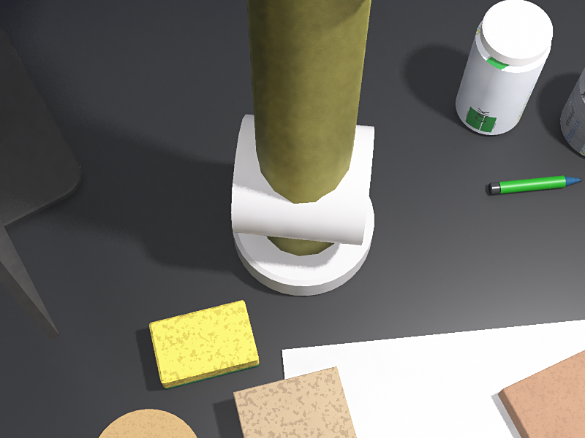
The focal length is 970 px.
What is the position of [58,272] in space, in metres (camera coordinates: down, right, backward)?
(0.049, -0.214, -0.892)

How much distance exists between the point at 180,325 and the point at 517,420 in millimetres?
298

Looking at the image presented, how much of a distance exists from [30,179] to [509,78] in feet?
1.474

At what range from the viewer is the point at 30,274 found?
89.1 cm

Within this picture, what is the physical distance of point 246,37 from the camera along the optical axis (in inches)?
39.00

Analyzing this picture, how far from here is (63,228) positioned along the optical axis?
2.982ft

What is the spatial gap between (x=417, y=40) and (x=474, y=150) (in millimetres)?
135

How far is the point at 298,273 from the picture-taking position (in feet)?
2.802

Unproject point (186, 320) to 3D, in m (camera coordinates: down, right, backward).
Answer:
(0.088, -0.092, -0.846)

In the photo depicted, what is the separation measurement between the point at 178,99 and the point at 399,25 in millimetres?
239

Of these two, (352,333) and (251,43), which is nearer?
(251,43)

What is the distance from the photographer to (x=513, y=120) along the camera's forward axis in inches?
36.33

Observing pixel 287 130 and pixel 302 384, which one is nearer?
pixel 287 130

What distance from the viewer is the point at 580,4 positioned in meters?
1.005

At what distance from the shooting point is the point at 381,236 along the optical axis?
905 mm

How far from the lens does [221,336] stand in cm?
84.0

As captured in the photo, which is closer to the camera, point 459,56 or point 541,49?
point 541,49

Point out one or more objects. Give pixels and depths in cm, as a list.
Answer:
- jar (503, 66): 83.4 cm
